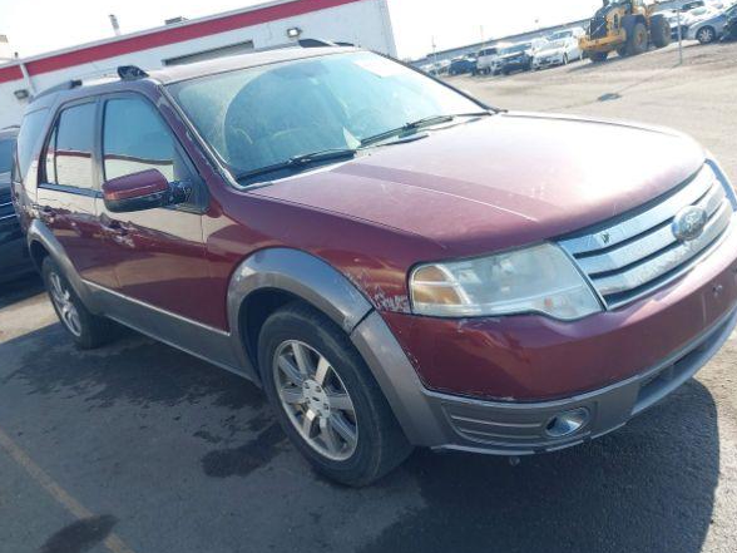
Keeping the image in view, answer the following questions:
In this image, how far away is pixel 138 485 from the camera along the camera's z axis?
127 inches

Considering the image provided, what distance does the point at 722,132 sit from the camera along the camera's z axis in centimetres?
859

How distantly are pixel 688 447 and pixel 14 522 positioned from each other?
3.06 metres

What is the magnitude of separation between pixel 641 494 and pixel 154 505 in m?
2.10

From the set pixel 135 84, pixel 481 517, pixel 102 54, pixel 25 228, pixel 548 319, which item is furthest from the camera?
pixel 102 54

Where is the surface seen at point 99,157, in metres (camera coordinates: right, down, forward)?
(-1.57, -0.69, 3.91)

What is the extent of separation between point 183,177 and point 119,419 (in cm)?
166

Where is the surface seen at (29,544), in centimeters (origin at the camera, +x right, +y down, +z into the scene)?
(-150, 119, 294)

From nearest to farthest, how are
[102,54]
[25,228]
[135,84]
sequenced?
[135,84]
[25,228]
[102,54]

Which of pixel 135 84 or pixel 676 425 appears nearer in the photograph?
pixel 676 425

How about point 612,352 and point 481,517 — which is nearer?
point 612,352

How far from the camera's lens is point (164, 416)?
12.7 feet

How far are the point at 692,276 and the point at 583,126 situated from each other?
1085mm

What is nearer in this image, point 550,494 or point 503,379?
point 503,379

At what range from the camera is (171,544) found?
2754mm

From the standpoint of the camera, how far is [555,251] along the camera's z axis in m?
2.15

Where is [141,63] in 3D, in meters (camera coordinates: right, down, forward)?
(-7.37, -6.90, 21.74)

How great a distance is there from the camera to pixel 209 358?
136 inches

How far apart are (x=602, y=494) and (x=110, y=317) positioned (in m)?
3.30

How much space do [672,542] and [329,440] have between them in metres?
1.38

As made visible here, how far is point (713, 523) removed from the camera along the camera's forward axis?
2.31 metres

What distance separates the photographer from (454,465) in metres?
2.90

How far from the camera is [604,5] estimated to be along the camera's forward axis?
30.1 meters
